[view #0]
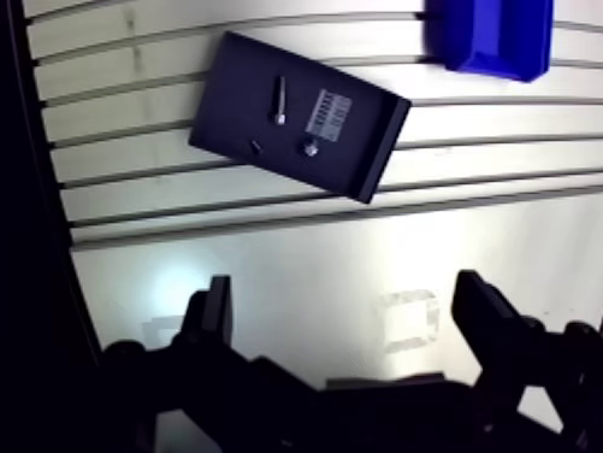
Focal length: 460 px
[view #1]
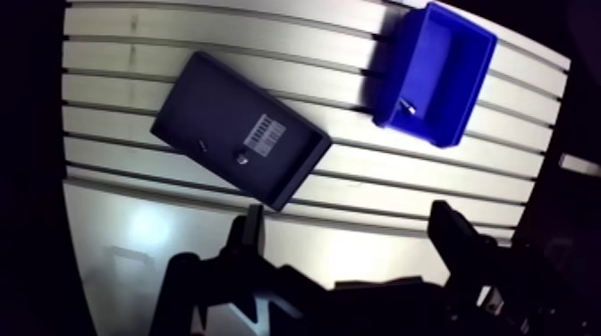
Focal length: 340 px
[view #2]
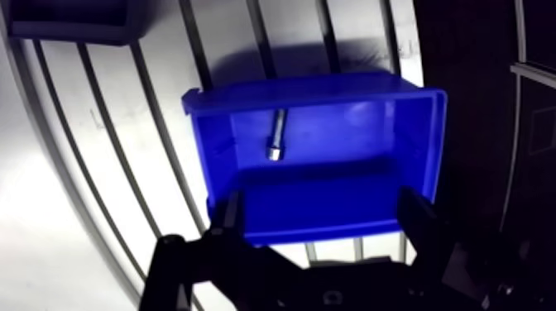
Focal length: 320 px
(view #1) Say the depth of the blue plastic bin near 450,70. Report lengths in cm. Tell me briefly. Depth: 42.0 cm.
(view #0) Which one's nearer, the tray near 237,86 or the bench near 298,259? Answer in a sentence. The nearer one is the tray.
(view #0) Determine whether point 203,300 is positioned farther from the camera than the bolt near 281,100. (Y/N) N
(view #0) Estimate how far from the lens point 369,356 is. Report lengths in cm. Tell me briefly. 62.3 cm, roughly.
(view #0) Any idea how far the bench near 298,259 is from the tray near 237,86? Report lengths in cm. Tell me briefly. Roughly 21.5 cm.
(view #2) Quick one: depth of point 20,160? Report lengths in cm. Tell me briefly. 26.6 cm, roughly.
